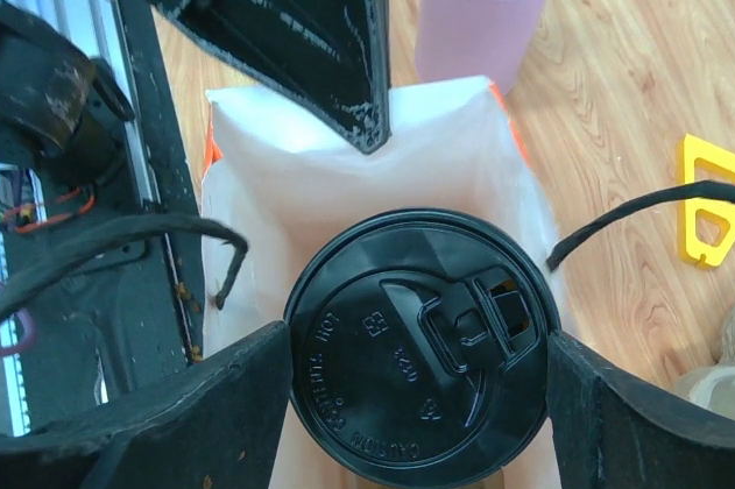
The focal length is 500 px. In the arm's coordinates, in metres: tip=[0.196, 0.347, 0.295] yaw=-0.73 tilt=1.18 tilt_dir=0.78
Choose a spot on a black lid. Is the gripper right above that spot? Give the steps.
Black lid: pixel (423, 317)
Going straight down, the gripper lands at: (417, 337)
Offset right in the picture ≈ 0.000 m
Offset up in the picture ≈ 0.004 m
Picture right, in the arm's axes = (cos(yaw), sin(yaw)) = (cos(-0.73), sin(-0.73)) = (0.745, -0.667)
Picture up, in the arm's axes = (-sin(yaw), cos(yaw)) = (0.667, 0.745)
Move = offset right × picture right + offset up × picture up = 0.000 × (0.745, -0.667) + 0.004 × (0.667, 0.745) = (0.003, 0.003) m
Target = tip + move = (0.196, 0.347) + (0.003, 0.003) = (0.199, 0.350) m
Length of the move = √(0.003² + 0.003²) = 0.004 m
Lined up (within 0.02 m)? 0.004 < 0.02, so yes
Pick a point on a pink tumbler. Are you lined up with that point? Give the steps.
Pink tumbler: pixel (474, 32)
Going straight down, the gripper lands at: (417, 337)
Offset right in the picture ≈ 0.056 m
Offset up in the picture ≈ 0.274 m
Picture right, in the arm's axes = (cos(yaw), sin(yaw)) = (cos(-0.73), sin(-0.73)) = (0.745, -0.667)
Picture up, in the arm's axes = (-sin(yaw), cos(yaw)) = (0.667, 0.745)
Move = offset right × picture right + offset up × picture up = 0.056 × (0.745, -0.667) + 0.274 × (0.667, 0.745) = (0.224, 0.167) m
Target = tip + move = (0.196, 0.347) + (0.224, 0.167) = (0.420, 0.514) m
Length of the move = √(0.224² + 0.167²) = 0.279 m
Lined up (within 0.02 m)? 0.279 ≥ 0.02, so no
